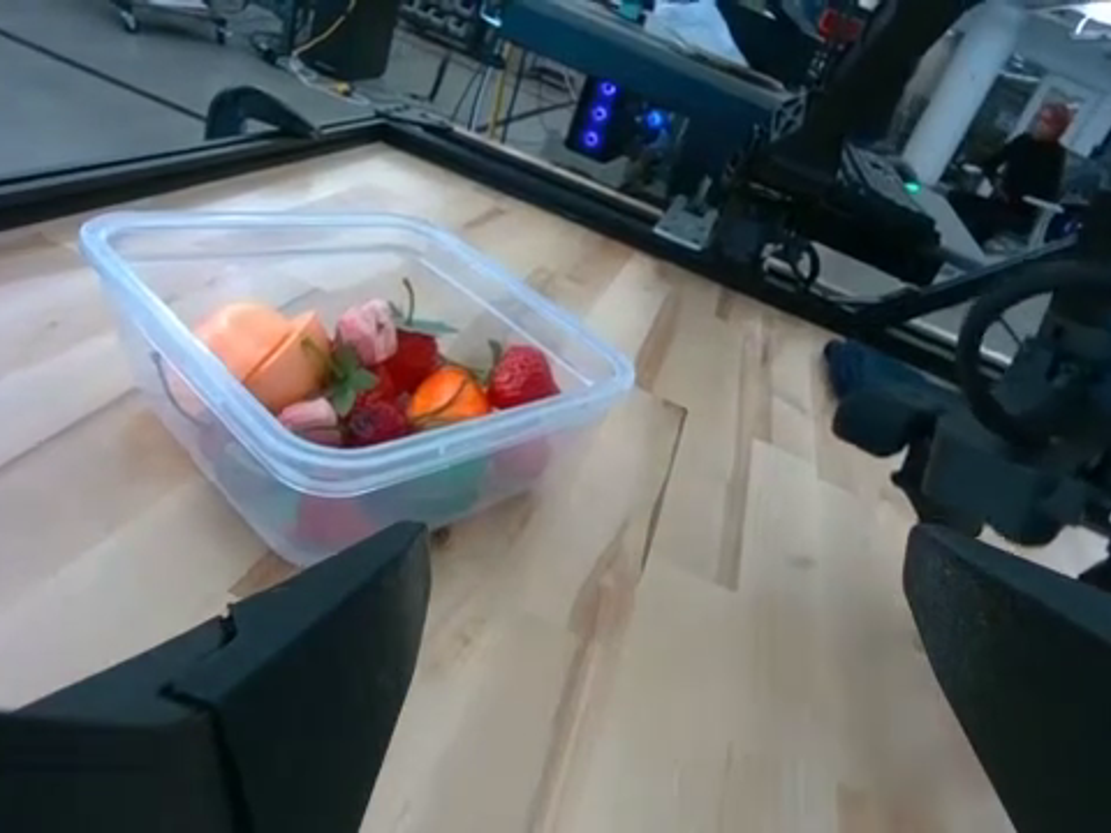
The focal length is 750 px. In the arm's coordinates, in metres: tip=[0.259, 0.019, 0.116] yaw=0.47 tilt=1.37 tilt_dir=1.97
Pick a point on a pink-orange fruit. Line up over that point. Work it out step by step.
Pink-orange fruit: at (265, 348)
Where the gripper would land: below the picture
Gap right in the picture ≈ -0.119 m
Gap up in the picture ≈ 0.189 m
Picture right, in the arm's axes = (cos(yaw), sin(yaw)) = (cos(0.47), sin(0.47)) = (0.892, 0.453)
Picture up, in the arm's axes = (-sin(yaw), cos(yaw)) = (-0.453, 0.892)
Move = gap right * picture right + gap up * picture up = -0.119 * (0.892, 0.453) + 0.189 * (-0.453, 0.892) = (-0.192, 0.115) m
New position = tip + move = (0.259, 0.019) + (-0.192, 0.115) = (0.067, 0.134) m
Distance to move = sqrt((-0.192)^2 + 0.115^2) = 0.224 m
Lined up already (within 0.02 m)? 0.224 >= 0.02, so no
